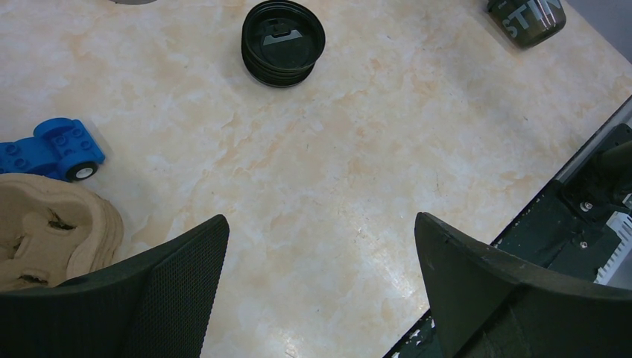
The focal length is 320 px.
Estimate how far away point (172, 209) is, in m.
0.33
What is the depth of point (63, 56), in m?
0.36
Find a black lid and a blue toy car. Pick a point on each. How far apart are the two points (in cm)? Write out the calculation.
Black lid: pixel (282, 31), depth ~ 37.2 cm
Blue toy car: pixel (59, 154), depth ~ 30.8 cm
Difference across the image ~ 25.4 cm
Depth difference = 37.2 - 30.8 = 6.4 cm
Straight-line distance = sqrt(difference across the image**2 + depth difference**2) = sqrt(25.4**2 + 6.4**2) = 26.2 cm
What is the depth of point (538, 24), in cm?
46.9
